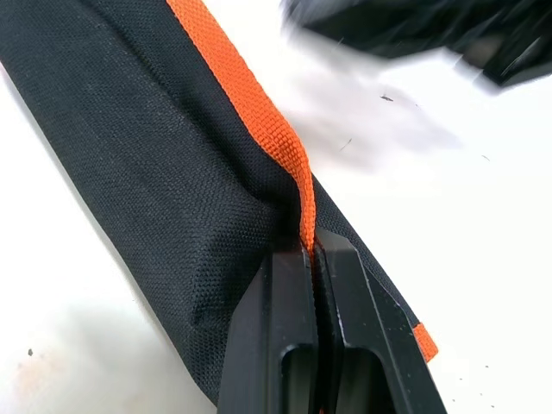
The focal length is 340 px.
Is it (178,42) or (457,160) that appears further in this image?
(457,160)

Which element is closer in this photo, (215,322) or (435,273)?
(215,322)

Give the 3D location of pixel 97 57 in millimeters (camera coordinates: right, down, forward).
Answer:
(-58, -48, 109)

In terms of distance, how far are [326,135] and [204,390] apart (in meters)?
0.11

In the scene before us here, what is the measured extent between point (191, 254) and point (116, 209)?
2.8 cm

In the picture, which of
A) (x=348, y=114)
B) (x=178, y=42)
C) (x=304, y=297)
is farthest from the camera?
(x=348, y=114)

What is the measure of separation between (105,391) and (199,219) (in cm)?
4.8

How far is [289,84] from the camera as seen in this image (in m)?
0.16

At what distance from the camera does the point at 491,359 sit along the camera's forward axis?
0.11 m

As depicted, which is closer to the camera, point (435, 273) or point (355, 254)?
point (355, 254)

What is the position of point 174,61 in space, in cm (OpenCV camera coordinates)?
(-3.3, -4.7, 11.0)

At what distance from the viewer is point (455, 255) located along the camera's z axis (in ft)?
0.44

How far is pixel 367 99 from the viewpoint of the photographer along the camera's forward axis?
0.17 metres

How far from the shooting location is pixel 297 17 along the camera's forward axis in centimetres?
8.4

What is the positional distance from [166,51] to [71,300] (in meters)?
0.08

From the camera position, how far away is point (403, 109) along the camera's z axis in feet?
0.57

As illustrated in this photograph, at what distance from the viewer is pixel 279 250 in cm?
7.7

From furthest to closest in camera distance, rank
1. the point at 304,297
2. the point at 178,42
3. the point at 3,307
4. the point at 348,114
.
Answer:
1. the point at 348,114
2. the point at 178,42
3. the point at 3,307
4. the point at 304,297

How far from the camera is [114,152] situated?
0.10m

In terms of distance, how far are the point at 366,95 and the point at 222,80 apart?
9.4cm

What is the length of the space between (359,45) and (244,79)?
0.112ft

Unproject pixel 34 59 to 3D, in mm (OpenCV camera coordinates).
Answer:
(-79, -48, 109)

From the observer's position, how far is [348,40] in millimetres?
87
